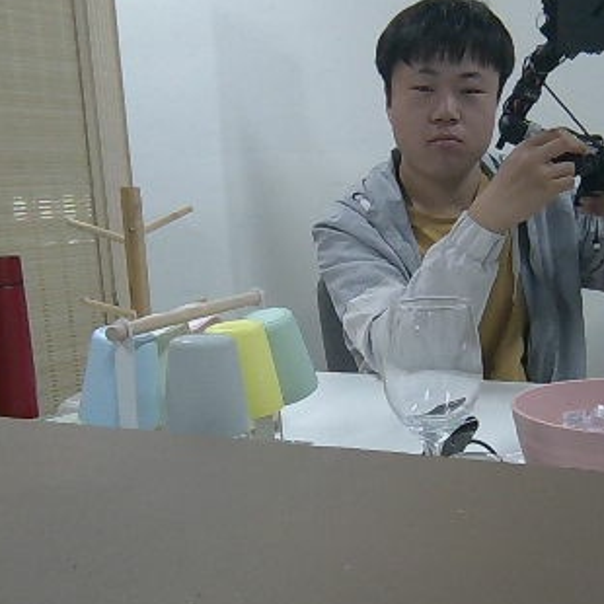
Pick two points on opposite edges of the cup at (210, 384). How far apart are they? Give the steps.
Real size ≈ 6.3 cm
Opposite edges: (166, 384), (242, 384)
Size in the image = 242 - 166 = 76 px
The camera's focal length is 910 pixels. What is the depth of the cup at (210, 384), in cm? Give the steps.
Distance from the camera = focal length × real size / size in the image = 910 × 6.3 / 76 = 75.4 cm
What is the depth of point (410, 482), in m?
0.559
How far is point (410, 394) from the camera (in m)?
0.676
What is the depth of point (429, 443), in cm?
69.3
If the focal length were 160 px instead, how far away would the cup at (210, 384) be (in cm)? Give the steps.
Distance from the camera = focal length × real size / size in the image = 160 × 6.3 / 76 = 13.3 cm
